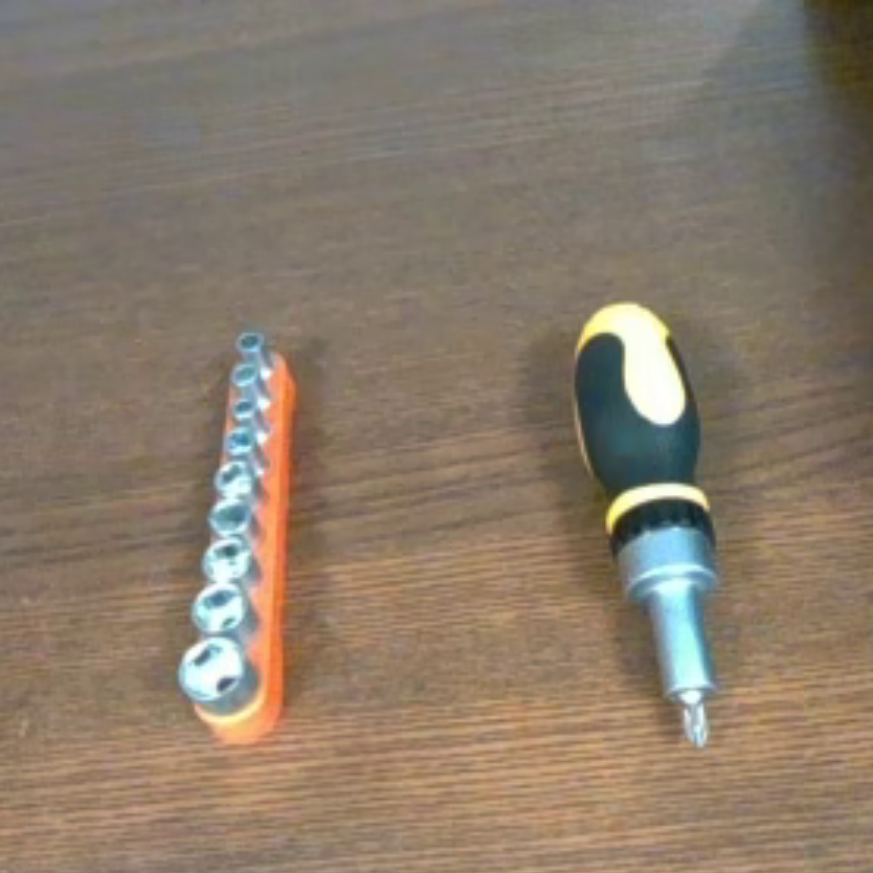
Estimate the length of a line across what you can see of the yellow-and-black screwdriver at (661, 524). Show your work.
True span ~ 2.3 cm
Endpoints: (610, 535), (709, 515)
Span in pixels = sqrt((709 - 610)**2 + (535 - 515)**2) = 101 px
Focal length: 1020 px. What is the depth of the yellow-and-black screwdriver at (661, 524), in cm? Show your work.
Distance from the camera = focal length * true span / span in pixels = 1020 * 2.3 / 101 = 23.2 cm
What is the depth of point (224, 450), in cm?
26.8
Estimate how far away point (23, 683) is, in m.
0.258
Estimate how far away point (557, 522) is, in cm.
26.5
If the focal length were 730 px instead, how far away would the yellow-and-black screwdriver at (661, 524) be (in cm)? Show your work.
Distance from the camera = focal length * true span / span in pixels = 730 * 2.3 / 101 = 16.6 cm
